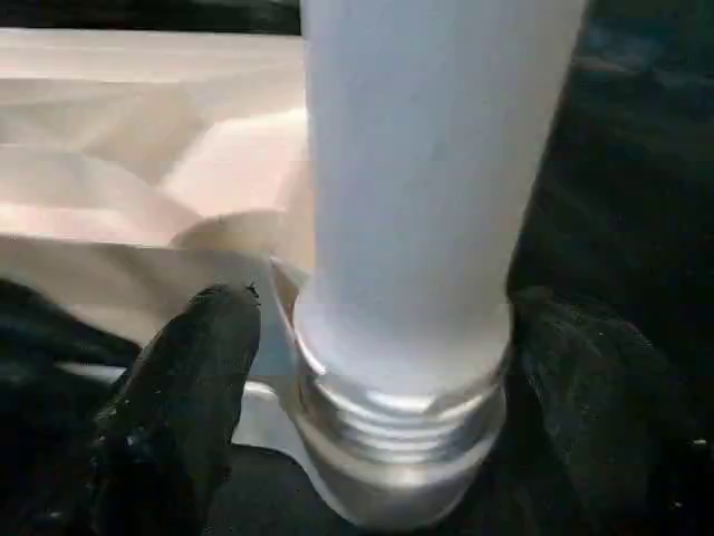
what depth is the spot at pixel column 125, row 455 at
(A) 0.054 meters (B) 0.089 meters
A
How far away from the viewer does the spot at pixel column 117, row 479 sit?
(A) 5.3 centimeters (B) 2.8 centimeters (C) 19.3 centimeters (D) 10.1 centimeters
A
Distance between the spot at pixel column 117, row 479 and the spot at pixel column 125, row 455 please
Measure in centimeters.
0.3 centimeters
